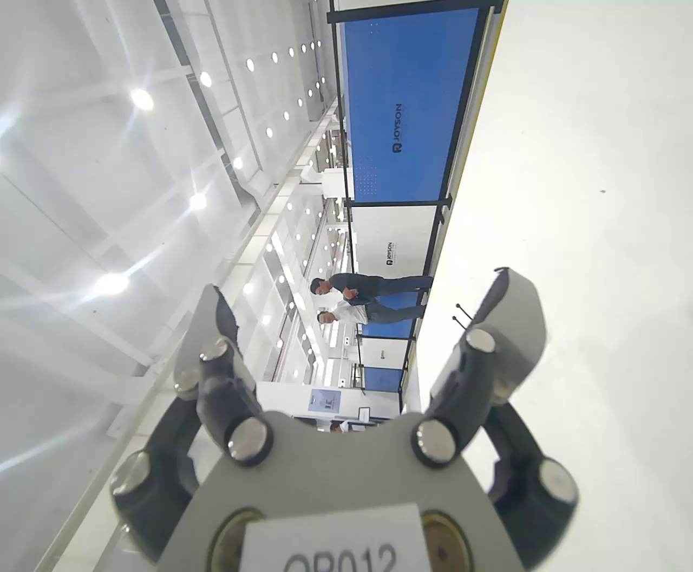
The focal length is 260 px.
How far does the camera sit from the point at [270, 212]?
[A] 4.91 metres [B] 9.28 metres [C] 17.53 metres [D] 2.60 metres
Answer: A
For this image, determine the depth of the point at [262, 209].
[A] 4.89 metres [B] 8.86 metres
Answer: A
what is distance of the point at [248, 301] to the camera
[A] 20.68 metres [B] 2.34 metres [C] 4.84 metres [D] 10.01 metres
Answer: C
